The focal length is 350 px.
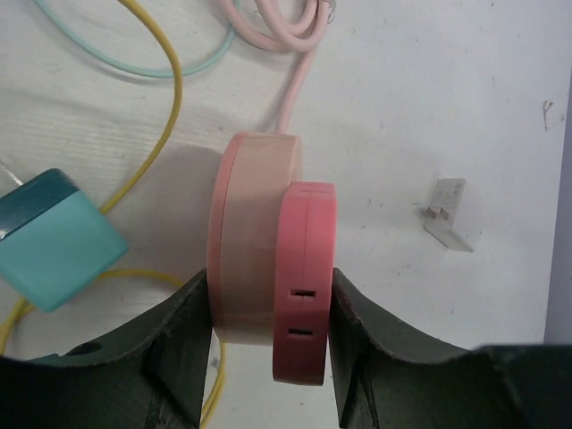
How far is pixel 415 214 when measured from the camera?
325 millimetres

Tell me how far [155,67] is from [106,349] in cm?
15.5

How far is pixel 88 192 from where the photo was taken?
0.544ft

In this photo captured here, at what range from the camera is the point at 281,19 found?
0.21m

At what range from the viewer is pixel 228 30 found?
0.669ft

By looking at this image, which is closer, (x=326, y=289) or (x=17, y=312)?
(x=326, y=289)

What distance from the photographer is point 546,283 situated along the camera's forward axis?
55.4 cm

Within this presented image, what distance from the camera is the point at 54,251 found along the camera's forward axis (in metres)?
0.13

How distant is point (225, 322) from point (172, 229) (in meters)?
0.08

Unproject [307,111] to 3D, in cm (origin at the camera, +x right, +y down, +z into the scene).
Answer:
(1.1, -7.4, 24.2)

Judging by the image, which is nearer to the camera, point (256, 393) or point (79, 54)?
point (79, 54)

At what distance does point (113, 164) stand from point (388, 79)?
227 millimetres

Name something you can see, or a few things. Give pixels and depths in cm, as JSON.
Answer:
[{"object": "coral-red square plug", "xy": [308, 242], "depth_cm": 11.0}]

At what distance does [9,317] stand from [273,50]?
199mm

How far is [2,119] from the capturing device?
145 mm

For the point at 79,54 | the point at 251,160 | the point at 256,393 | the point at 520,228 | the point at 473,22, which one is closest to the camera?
the point at 251,160

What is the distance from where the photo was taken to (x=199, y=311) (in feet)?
0.36

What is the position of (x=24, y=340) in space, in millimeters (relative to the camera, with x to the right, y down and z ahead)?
(-120, 55, 154)
